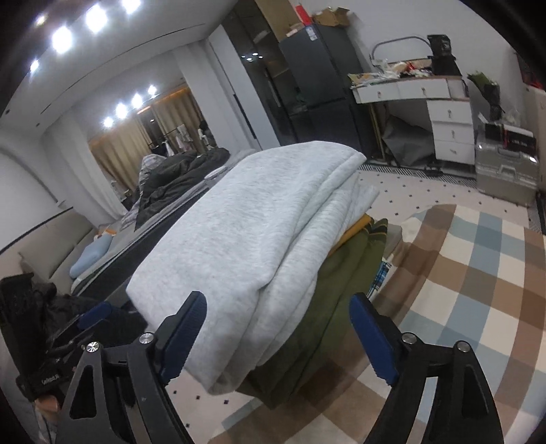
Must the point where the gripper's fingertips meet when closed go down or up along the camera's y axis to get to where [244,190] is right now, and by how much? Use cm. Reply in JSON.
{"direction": "up", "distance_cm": 8.9}

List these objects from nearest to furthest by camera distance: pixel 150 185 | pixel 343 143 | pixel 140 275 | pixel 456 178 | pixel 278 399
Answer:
pixel 278 399
pixel 140 275
pixel 456 178
pixel 150 185
pixel 343 143

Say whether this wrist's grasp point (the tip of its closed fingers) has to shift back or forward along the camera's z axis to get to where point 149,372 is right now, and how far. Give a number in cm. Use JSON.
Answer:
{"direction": "back", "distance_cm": 8.1}

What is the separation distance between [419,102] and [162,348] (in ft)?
6.265

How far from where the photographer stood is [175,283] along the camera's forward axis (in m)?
0.178

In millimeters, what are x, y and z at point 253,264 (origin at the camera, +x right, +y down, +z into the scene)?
(-21, 23, 169)

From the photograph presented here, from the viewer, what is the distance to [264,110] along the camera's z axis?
2186 millimetres

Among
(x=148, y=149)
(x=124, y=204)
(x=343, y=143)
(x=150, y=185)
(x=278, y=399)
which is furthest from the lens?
(x=148, y=149)

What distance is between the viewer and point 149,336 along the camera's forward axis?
0.066 meters

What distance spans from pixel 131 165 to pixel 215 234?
406.8cm

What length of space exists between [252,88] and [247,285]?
2.588 meters

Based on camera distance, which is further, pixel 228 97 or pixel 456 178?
pixel 228 97

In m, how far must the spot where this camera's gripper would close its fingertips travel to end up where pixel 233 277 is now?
0.050

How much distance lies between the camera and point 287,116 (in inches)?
80.17

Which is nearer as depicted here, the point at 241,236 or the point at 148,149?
the point at 241,236

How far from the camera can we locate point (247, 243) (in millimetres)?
189

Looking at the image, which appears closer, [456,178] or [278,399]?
[278,399]

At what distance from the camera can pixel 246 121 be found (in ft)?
8.340

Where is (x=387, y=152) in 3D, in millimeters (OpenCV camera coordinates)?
(894, -685, 1481)

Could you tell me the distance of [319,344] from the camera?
18.2 centimetres

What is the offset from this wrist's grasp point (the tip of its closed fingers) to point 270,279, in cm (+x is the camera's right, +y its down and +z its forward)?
(-0.8, -0.2, 3.2)

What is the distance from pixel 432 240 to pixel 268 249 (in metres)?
0.306

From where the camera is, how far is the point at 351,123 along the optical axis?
1.480 m

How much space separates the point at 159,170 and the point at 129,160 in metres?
2.549

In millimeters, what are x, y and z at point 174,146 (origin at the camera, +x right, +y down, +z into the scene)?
(-1948, -1657, 3338)

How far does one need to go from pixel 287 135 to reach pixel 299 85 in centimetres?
72.5

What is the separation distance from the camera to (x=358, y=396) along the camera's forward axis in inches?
6.92
